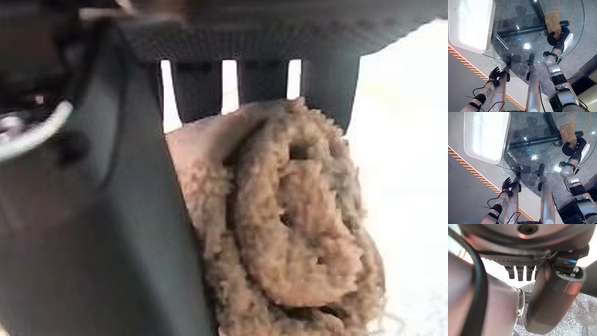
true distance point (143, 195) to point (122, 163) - 0.8 centimeters
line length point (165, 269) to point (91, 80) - 3.5 centimeters
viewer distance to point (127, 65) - 6.6 centimeters
